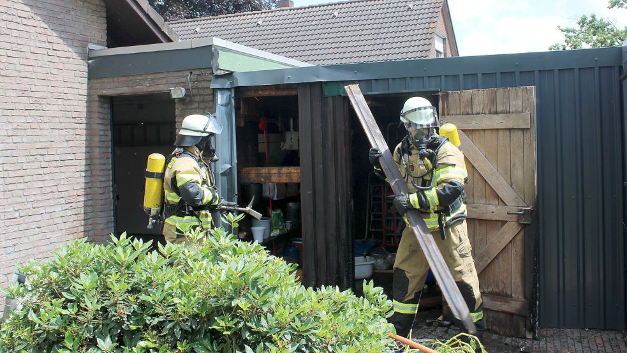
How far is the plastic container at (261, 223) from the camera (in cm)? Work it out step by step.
Endpoints: (264, 217), (264, 238)
True size ≈ 31.7 cm
Size in pixels = 238 - 217 = 21 px
Focal length ≈ 560 px
Distance = focal length · true size / size in pixels = 560 · 31.7 / 21 = 845.3 cm
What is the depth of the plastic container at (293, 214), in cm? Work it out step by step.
Endpoints: (293, 201), (293, 223)
True size ≈ 35.3 cm
Size in pixels = 223 - 201 = 22 px
Distance = focal length · true size / size in pixels = 560 · 35.3 / 22 = 898.5 cm
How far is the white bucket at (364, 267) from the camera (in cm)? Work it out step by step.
Endpoints: (364, 256), (364, 279)
True size ≈ 32.4 cm
Size in pixels = 279 - 256 = 23 px
Distance = focal length · true size / size in pixels = 560 · 32.4 / 23 = 788.9 cm
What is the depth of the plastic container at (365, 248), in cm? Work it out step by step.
Endpoints: (353, 244), (376, 244)
True size ≈ 36.6 cm
Size in pixels = 376 - 353 = 23 px
Distance = focal length · true size / size in pixels = 560 · 36.6 / 23 = 891.1 cm
